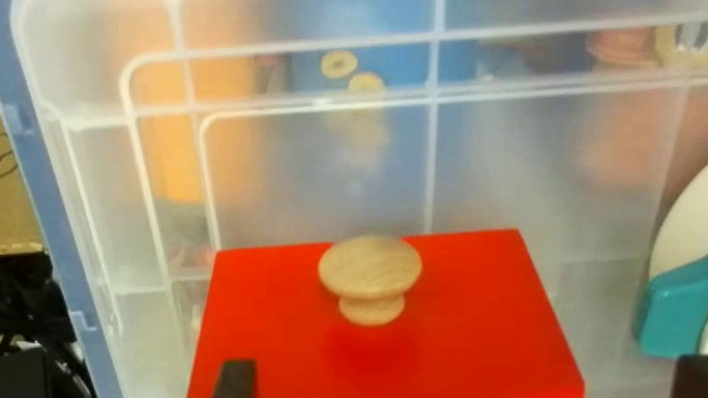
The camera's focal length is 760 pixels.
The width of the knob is 3 centimetres.
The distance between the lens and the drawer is 23 centimetres.
